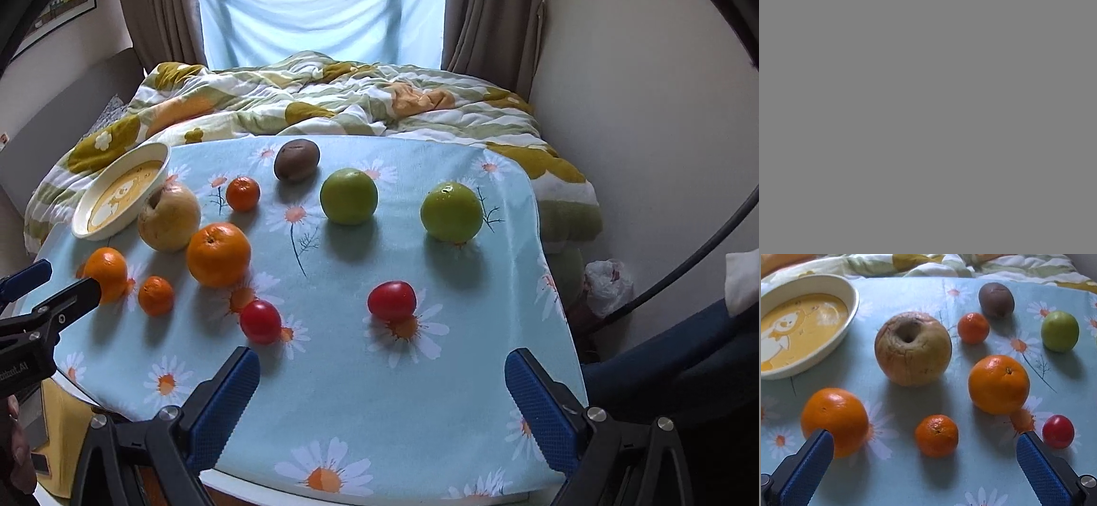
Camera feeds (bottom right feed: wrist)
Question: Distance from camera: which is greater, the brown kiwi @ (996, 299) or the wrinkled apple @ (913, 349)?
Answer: The brown kiwi

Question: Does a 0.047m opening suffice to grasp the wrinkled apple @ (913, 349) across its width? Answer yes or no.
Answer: No

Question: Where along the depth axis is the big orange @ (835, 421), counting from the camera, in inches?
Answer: Roughly 6.4in

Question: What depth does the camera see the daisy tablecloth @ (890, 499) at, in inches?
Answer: Roughly 6.7in

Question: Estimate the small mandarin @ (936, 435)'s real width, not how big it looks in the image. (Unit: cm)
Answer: Roughly 3.6cm

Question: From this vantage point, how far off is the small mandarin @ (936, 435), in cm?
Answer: Roughly 17.7cm

